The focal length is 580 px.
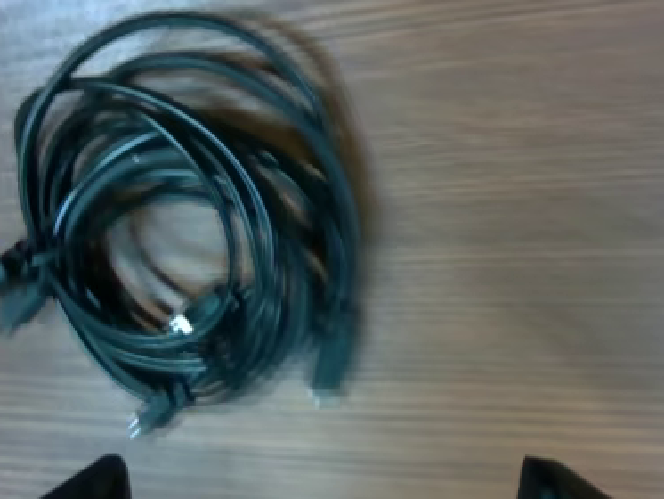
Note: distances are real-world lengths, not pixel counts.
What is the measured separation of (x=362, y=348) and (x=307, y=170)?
0.203 feet

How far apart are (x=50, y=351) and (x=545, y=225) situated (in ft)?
0.614

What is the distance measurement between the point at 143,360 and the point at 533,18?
0.156m

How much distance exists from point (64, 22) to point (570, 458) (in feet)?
0.681

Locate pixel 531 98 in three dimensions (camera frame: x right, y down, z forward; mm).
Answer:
(51, -38, 149)

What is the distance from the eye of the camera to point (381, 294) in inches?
7.08

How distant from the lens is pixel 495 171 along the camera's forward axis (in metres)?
0.158

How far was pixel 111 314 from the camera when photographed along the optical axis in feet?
0.651

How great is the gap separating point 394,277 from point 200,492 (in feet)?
0.429

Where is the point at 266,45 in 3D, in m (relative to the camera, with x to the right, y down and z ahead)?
(-0.018, -0.055, 0.158)

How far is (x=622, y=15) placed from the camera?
0.138 metres

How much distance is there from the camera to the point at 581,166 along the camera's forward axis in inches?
5.98

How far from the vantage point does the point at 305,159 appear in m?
0.169

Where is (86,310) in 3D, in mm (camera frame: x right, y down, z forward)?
(-82, 21, 193)

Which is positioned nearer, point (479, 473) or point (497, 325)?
point (497, 325)

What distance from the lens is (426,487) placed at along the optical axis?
204 mm

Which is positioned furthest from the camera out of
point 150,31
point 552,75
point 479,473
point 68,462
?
point 68,462

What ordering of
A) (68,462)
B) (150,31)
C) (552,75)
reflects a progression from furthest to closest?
(68,462)
(150,31)
(552,75)

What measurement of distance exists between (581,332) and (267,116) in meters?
0.111

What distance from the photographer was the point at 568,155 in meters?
0.152

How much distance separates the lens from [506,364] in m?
0.178

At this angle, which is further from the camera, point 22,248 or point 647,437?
point 22,248

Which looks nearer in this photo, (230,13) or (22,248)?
(230,13)
